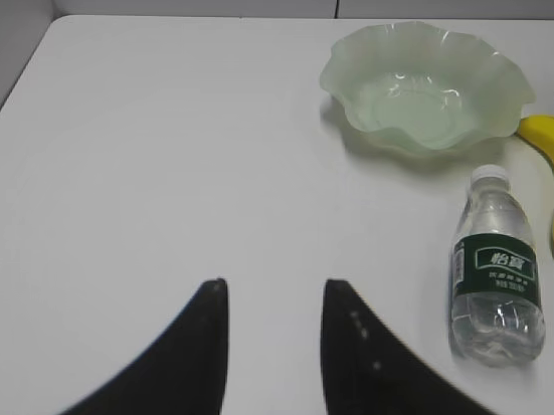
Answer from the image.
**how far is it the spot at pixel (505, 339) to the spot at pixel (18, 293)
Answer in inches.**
~14.3 in.

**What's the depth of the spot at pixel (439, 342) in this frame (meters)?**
~0.382 m.

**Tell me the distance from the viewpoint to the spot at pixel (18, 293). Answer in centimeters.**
~39.3 cm.

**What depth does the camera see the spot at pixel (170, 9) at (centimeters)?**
~67.8 cm.

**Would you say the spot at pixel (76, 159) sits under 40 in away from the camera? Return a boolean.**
True

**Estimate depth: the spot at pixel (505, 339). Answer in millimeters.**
~351 mm.

